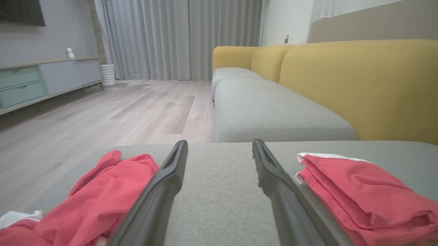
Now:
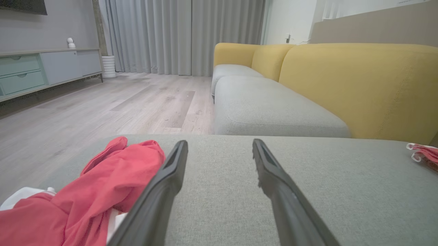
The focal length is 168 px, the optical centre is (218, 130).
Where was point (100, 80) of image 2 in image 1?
[101, 89]
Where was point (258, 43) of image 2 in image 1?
[257, 44]
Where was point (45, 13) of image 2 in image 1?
[43, 25]
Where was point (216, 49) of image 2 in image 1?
[215, 52]
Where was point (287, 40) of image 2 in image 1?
[286, 40]
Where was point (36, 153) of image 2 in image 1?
[36, 166]
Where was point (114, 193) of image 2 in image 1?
[99, 222]
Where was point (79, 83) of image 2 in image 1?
[80, 93]
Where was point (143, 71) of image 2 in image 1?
[143, 78]
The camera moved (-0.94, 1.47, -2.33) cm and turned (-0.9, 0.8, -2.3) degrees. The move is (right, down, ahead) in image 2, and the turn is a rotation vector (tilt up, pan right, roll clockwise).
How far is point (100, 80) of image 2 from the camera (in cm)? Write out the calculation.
Same point in image 1: (101, 89)
Lens distortion: small
With the camera's turn undone = (101, 89) rotated by (0.9, -0.8, 2.3) degrees = (99, 81)
Parallax in x = 99 - 100 = -1 px, too small to triangulate
Depth by eye ≈ 270.5 cm
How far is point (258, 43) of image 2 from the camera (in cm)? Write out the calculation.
Same point in image 1: (257, 44)
Lens distortion: small
With the camera's turn undone = (257, 44) rotated by (0.9, -0.8, 2.3) degrees = (258, 43)
Parallax in x = 258 - 258 = 0 px, too small to triangulate
Depth by eye ≈ 348.3 cm
